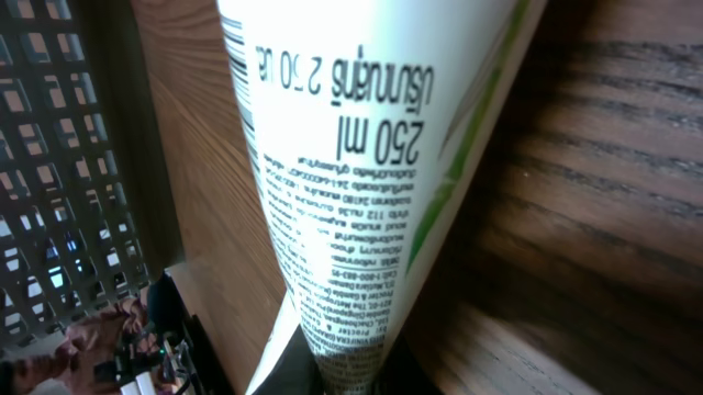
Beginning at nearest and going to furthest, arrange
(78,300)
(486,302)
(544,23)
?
(544,23), (486,302), (78,300)

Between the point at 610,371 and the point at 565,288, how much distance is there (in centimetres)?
1.8

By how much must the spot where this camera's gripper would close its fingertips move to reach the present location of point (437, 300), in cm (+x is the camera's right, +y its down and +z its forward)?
(2.6, -0.4, 0.9)

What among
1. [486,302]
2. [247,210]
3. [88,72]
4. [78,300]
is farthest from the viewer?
[78,300]

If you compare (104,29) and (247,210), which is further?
(104,29)

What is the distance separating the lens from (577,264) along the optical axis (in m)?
0.070

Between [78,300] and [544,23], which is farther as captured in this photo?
[78,300]

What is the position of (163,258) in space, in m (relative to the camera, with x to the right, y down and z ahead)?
(-0.229, 0.078, 0.439)

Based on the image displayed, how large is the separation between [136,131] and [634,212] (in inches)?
15.82

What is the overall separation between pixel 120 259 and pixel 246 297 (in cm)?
22.3

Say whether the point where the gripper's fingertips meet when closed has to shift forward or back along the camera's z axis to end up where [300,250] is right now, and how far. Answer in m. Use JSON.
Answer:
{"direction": "back", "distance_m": 0.034}

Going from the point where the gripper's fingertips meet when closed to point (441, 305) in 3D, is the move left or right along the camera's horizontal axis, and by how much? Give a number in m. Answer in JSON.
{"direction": "right", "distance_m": 0.027}

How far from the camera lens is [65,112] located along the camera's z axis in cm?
30.4

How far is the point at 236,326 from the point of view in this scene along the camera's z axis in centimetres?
31.9

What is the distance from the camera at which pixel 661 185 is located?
56mm

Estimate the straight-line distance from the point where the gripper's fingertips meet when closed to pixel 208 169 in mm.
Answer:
199

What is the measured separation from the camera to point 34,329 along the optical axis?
367 mm

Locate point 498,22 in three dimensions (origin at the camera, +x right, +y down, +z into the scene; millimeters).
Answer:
(19, -22, 46)

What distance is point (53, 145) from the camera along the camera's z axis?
0.309 meters

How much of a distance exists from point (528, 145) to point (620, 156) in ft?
0.051

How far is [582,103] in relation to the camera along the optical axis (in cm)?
6.2

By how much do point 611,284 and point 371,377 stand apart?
49 millimetres

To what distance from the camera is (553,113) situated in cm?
6.6

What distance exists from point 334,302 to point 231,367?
401mm

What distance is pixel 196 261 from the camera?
39.1 centimetres

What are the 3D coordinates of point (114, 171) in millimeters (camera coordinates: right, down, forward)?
(-234, -24, 354)

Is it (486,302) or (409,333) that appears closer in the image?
(486,302)
